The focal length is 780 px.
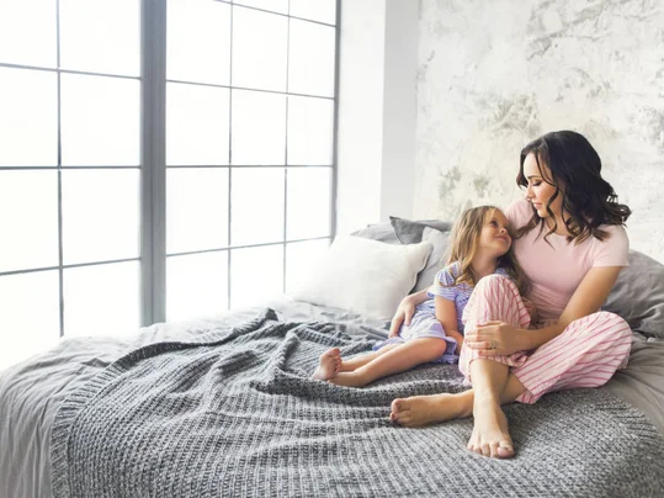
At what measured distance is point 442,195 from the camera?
3.99 m

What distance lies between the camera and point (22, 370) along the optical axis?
211 cm

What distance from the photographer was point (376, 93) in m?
3.97

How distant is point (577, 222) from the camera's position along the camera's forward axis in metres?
2.15

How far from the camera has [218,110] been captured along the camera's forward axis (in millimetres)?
3640

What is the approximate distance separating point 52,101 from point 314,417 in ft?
5.97

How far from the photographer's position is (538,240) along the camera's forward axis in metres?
2.26

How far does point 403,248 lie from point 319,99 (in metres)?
1.51

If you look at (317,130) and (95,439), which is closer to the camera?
(95,439)

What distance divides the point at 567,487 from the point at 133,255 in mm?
2307

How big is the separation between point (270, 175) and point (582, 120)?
1518mm

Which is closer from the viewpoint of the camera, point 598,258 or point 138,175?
point 598,258

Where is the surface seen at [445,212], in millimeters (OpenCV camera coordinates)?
(581, -186, 3989)

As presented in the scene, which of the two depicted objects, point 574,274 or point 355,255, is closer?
point 574,274

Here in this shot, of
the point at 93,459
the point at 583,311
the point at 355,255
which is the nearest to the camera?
the point at 93,459

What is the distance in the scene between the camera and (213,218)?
145 inches

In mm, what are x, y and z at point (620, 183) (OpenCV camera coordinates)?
(1244, -284, 3353)

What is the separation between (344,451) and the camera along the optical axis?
158 cm

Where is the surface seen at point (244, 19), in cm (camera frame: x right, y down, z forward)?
(-42, -110, 372)

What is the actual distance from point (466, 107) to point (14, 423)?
2.66 meters

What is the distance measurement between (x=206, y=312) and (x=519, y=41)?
195 centimetres

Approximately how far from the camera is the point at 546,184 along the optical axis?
214cm

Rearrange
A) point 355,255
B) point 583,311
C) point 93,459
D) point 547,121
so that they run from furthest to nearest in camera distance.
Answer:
point 547,121 > point 355,255 > point 583,311 > point 93,459
